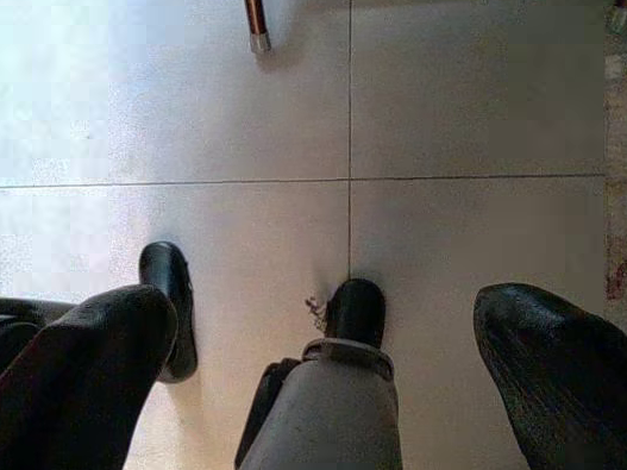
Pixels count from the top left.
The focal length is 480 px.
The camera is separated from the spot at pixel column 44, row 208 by 0.694 m.
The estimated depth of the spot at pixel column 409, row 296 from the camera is 0.612 m.
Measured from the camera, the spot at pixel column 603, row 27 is 0.573 m away.
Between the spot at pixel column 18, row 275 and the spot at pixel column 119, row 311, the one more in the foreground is the spot at pixel column 119, row 311.
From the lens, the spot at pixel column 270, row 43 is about 0.621 m away.
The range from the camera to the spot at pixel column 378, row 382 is 0.264 m.
